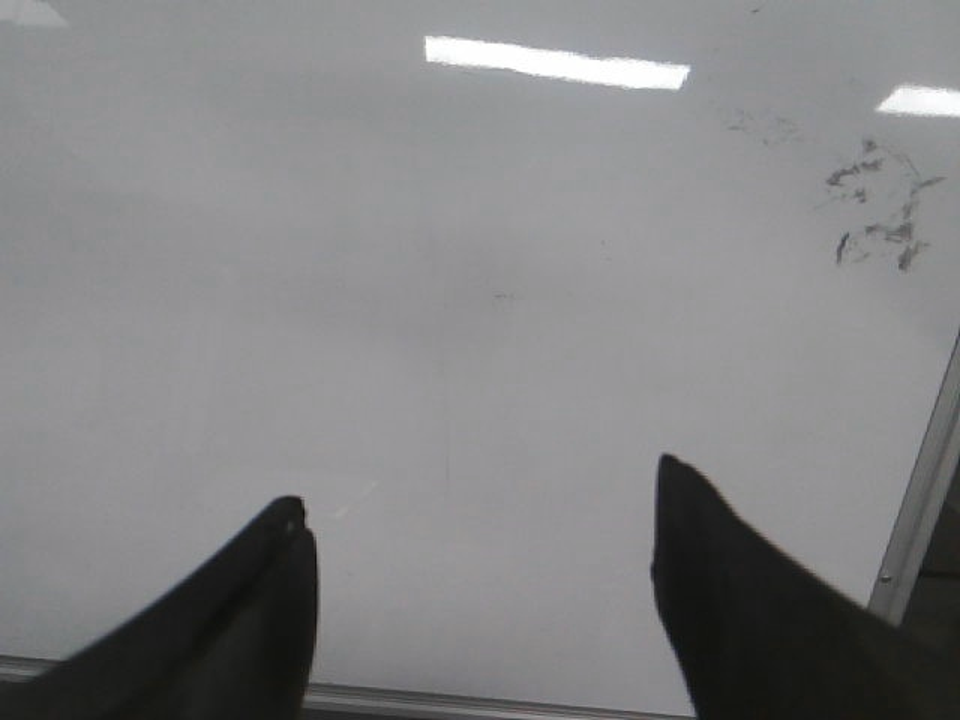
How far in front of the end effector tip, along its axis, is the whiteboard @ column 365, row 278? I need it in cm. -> Roughly 24.4 centimetres.
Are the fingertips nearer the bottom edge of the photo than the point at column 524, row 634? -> No.
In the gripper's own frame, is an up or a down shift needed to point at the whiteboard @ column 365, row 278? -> You'd move down.
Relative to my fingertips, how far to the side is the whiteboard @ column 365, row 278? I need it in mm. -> Should be 58 millimetres to the left.
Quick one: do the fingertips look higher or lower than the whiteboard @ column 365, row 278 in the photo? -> In the photo, the fingertips appear lower than the whiteboard @ column 365, row 278.
